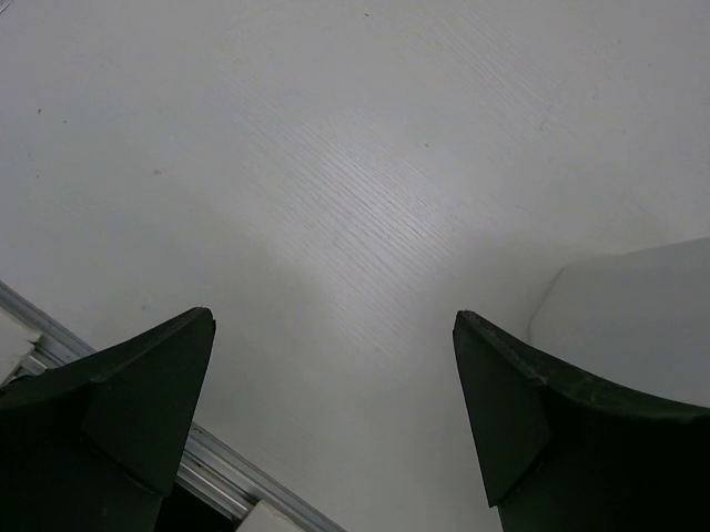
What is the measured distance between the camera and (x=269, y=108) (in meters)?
0.345

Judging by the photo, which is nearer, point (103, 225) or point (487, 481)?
point (487, 481)

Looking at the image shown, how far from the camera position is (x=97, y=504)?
0.085m

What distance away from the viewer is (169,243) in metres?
0.334

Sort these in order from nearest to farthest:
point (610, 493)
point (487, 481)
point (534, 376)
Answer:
1. point (610, 493)
2. point (534, 376)
3. point (487, 481)

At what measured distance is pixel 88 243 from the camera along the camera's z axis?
32.5 cm

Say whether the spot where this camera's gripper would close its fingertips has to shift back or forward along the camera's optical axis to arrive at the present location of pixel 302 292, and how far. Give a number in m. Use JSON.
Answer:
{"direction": "forward", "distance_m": 0.201}

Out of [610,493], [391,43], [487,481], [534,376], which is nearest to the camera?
[610,493]

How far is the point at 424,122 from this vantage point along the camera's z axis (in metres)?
0.365

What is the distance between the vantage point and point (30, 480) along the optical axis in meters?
0.067

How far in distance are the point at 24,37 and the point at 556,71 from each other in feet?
1.404

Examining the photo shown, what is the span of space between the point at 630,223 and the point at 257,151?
0.340m

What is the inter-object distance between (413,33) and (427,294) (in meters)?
0.219

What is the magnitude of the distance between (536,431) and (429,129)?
321mm

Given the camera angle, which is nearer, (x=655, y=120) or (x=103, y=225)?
(x=103, y=225)

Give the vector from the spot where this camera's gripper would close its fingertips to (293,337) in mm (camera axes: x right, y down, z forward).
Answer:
(-37, 37, 200)

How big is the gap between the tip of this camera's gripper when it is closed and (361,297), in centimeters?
20.9

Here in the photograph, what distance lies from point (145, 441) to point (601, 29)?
1.567ft

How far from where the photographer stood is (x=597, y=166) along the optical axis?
1.283 feet

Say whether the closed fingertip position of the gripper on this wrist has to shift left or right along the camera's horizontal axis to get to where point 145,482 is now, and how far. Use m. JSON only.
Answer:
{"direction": "left", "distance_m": 0.043}

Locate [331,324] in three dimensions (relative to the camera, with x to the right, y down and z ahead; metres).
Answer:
(-0.013, 0.044, 0.354)

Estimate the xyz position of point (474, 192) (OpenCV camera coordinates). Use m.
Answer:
(0.109, -0.067, 0.372)

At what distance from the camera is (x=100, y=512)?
86mm

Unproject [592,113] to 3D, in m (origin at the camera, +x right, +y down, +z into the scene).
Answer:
(0.223, -0.142, 0.390)

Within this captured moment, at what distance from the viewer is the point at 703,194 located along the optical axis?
0.409 metres

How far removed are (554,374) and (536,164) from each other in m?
0.338

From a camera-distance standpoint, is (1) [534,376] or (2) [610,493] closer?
(2) [610,493]
